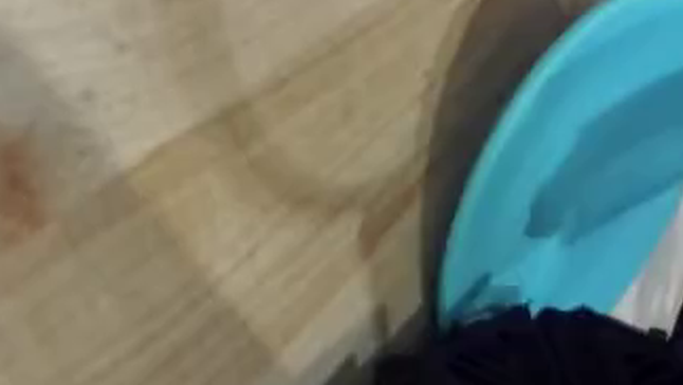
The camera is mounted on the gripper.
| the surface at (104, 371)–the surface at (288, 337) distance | 0.040 m |
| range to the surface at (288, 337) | 0.132 m |
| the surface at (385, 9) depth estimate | 0.146 m |
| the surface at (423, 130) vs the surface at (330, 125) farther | the surface at (423, 130) |
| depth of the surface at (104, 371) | 0.098 m |
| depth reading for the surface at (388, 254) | 0.161 m |
